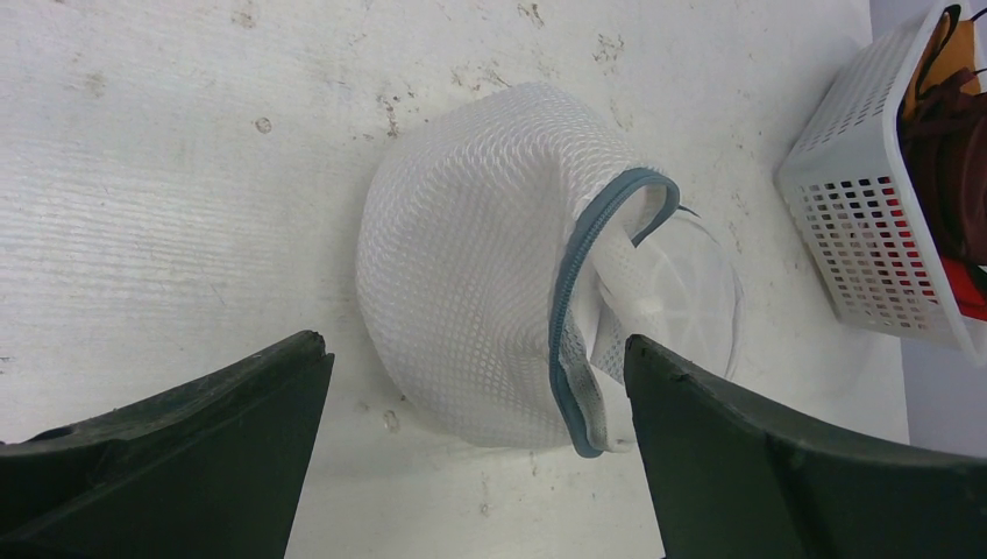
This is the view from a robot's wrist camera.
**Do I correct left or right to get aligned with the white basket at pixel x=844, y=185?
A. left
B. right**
B.

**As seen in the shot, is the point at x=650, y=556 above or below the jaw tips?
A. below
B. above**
A.

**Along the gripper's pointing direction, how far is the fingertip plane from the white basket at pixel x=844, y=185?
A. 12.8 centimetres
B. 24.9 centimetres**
B.

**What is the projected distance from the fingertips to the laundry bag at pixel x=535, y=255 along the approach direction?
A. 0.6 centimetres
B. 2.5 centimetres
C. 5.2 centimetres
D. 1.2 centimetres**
B.

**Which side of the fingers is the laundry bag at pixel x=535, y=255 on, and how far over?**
Right 1.9 centimetres.

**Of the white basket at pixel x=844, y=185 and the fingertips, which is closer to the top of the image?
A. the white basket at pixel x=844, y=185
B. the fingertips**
A.

